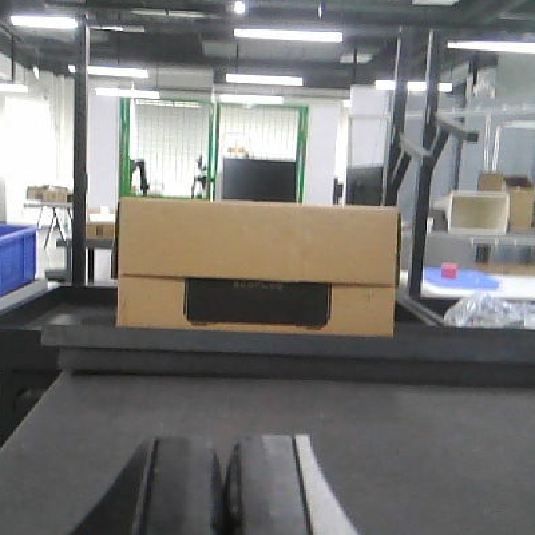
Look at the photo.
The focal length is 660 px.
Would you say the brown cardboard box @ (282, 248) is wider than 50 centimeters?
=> no
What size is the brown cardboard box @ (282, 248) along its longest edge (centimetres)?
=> 46.3
